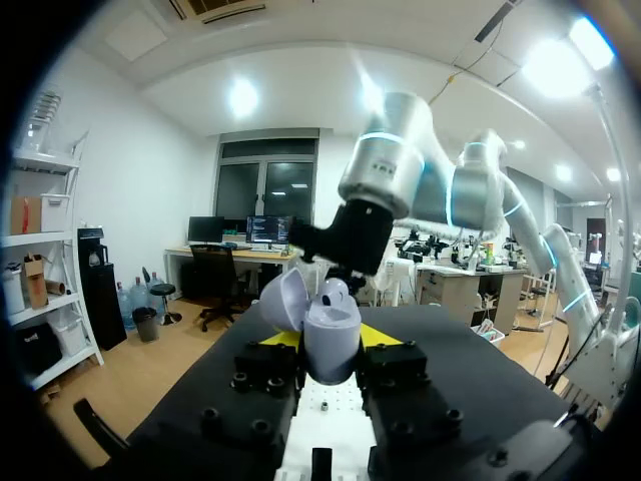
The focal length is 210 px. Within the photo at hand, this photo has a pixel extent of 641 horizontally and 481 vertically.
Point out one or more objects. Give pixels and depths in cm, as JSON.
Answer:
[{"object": "earbud case", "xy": [333, 345], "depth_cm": 8.6}]

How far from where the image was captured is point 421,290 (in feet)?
5.788

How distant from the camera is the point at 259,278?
2.314 m

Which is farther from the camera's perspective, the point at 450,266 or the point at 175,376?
the point at 450,266

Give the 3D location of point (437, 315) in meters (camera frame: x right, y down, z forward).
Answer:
(0.359, 0.234, 0.614)

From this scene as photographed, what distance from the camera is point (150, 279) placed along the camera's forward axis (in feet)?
5.877

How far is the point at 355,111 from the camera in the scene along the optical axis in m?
2.215

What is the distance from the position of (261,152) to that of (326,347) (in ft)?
11.209

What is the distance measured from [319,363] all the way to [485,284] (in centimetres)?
207.6

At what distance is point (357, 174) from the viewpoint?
0.226 meters

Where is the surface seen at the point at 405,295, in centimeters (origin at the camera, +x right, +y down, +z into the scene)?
(87.7, 58.3, 231.1)

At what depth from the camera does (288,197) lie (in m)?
2.999

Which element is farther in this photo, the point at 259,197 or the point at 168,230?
the point at 259,197

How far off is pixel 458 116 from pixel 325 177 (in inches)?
79.32

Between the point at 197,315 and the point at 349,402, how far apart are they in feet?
7.997

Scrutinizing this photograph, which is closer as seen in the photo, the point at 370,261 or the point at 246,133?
the point at 370,261

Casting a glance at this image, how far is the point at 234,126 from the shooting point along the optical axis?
8.210 ft

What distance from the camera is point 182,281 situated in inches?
99.74
